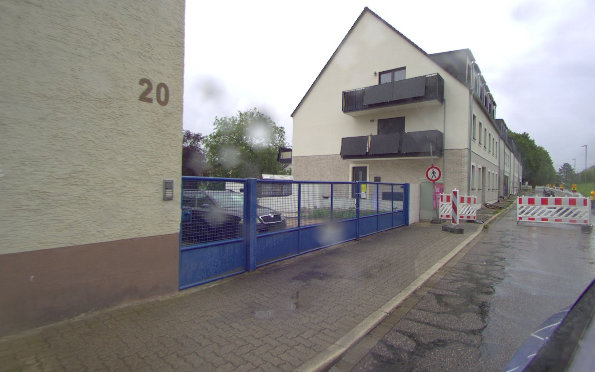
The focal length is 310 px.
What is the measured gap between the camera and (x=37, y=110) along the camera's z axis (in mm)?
2878

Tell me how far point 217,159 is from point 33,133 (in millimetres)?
47834

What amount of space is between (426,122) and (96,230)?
1782 centimetres

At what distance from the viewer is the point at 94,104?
10.6ft

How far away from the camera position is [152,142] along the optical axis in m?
3.74

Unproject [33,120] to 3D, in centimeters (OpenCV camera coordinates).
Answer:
(-242, -55, 287)

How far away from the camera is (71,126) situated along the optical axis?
310cm

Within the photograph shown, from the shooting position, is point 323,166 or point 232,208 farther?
point 323,166

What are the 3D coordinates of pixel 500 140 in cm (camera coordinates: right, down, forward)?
(1936, -375, 2877)

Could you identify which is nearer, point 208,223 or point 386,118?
point 208,223

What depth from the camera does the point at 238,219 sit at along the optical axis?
4.91m

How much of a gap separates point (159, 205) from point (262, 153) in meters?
39.4

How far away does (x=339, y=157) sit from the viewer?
69.8 feet

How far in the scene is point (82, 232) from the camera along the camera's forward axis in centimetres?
316

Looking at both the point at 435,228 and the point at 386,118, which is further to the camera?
the point at 386,118

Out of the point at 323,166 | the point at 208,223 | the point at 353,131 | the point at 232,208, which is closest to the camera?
the point at 208,223

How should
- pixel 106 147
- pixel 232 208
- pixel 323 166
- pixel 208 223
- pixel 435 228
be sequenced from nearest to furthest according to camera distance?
pixel 106 147 → pixel 208 223 → pixel 232 208 → pixel 435 228 → pixel 323 166

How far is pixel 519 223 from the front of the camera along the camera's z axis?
12244 millimetres

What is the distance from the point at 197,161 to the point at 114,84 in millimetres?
41804

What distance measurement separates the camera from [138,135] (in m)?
3.63

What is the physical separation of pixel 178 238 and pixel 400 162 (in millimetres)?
13875

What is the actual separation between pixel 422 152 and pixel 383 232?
29.0 ft

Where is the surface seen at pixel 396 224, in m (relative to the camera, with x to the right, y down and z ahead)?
(3.53, 1.40, 10.56)
